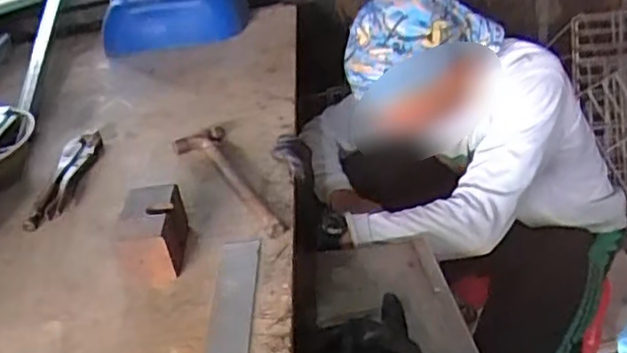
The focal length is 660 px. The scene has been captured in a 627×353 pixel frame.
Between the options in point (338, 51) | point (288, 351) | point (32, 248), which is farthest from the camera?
point (338, 51)

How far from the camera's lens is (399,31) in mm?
977

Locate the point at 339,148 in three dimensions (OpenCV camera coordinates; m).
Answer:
(0.055, -0.059, 1.378)

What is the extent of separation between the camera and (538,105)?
40.46 inches

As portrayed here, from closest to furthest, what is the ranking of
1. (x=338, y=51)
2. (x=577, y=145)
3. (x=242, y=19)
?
(x=577, y=145)
(x=242, y=19)
(x=338, y=51)

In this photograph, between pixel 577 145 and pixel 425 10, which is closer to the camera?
pixel 425 10

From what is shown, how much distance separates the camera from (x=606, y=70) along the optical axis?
169.1 cm

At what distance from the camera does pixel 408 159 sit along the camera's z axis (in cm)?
119.7

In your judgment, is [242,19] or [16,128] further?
[242,19]

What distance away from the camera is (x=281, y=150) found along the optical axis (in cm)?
92.3

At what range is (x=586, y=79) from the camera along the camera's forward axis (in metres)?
1.69

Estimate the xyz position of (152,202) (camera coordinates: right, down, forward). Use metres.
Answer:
(-0.187, 0.030, 0.766)

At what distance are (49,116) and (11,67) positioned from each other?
0.35 meters

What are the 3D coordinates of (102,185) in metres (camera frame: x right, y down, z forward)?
(-0.296, 0.012, 0.927)

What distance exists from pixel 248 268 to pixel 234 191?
0.14 metres

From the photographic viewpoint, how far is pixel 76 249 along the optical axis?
0.83 m

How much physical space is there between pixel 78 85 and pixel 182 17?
10.34 inches

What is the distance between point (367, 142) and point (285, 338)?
763 mm

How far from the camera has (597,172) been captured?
51.22 inches

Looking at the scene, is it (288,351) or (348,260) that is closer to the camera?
(288,351)

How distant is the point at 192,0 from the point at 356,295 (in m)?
0.75

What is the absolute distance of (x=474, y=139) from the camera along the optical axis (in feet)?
3.61

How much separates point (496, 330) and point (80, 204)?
28.10 inches
